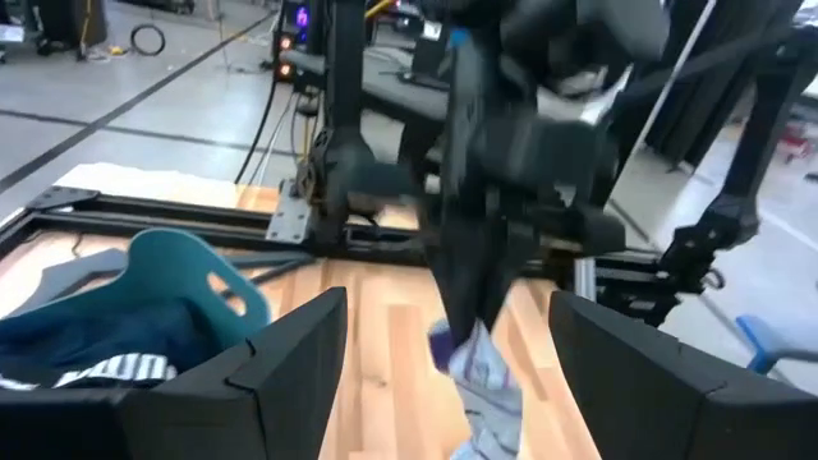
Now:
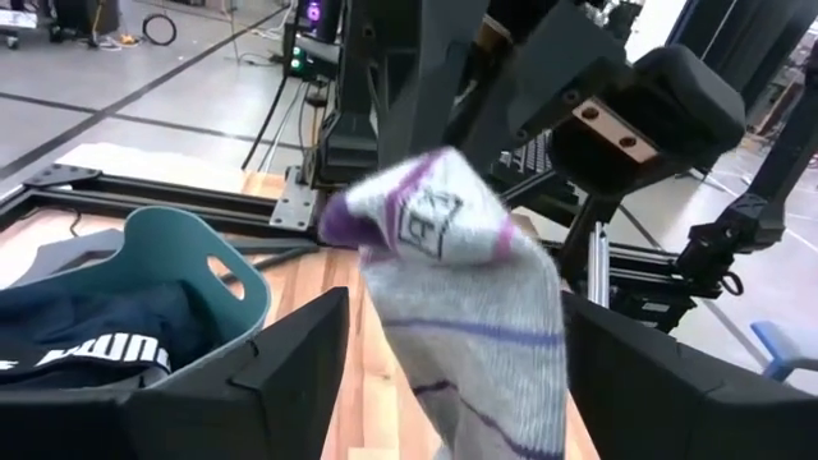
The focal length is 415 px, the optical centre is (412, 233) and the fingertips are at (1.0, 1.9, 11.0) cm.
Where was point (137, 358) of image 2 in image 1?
[147, 376]
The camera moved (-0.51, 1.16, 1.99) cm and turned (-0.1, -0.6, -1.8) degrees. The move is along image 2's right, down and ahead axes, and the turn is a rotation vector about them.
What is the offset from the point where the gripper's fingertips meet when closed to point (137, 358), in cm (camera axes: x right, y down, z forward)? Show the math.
In image 1: (147, 376)
Lens distortion: small
Without the rotation = (147, 376) rotated by (0.1, 0.6, 1.8) degrees = (149, 366)
Disparity in x = 149 − 137 = 12 px
Pixels from centre = 149 − 412 = -263 px
Depth = (focal length × move right − pixels from centre × move ahead) ÷ disparity = (415 × (-0.51) − (-263) × 1.99) ÷ 12 = (-211.65 − (-523.37)) ÷ 12 = 311.72 ÷ 12 = 26.0 cm
Right of the camera ≈ -17.5 cm
Down from the camera ≈ 7.9 cm
Offset = (right, down, depth) − fingertips = (-17.5, 7.9, 26.0) − (1.0, 1.9, 11.0) = (-18.5, 6.0, 15.0) cm
If I closed now, would that point be between the fingertips? no
